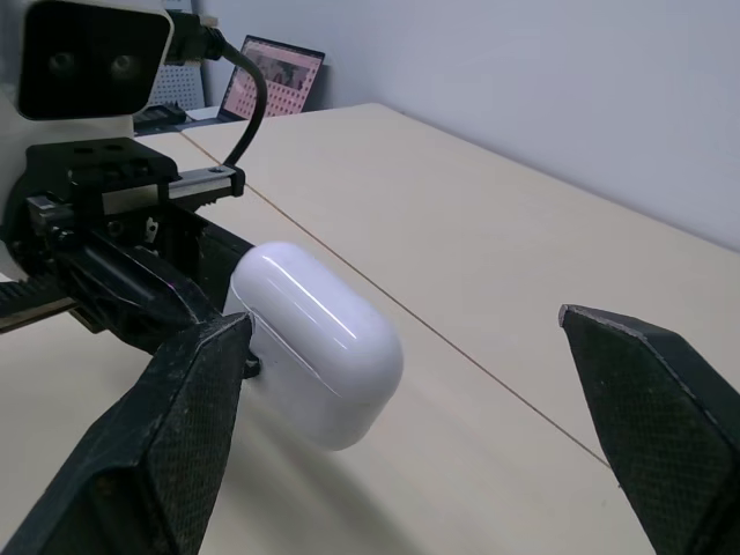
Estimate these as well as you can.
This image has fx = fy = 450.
Of the two, point (x=360, y=264) and point (x=126, y=238), the farther is point (x=360, y=264).
Checking point (x=636, y=372) against point (x=180, y=198), the farther from the camera turns out to be point (x=180, y=198).
Between point (x=212, y=31) and point (x=636, y=372), the distance is 0.168 m.
Of point (x=148, y=518) and point (x=212, y=31), the one nearer the lens is point (x=148, y=518).
From the viewpoint of this photo, point (x=375, y=357) is 0.092 m away.
